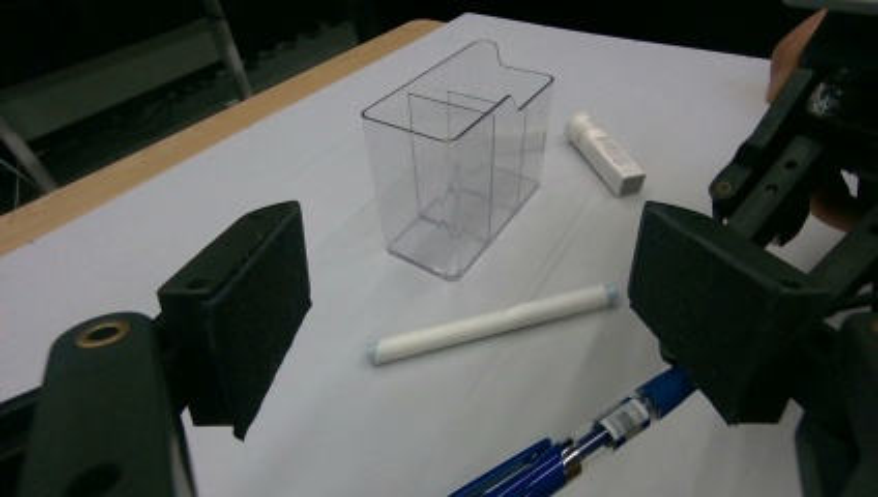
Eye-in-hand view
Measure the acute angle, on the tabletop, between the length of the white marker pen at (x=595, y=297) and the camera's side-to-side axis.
14°

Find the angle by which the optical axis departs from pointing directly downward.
46°

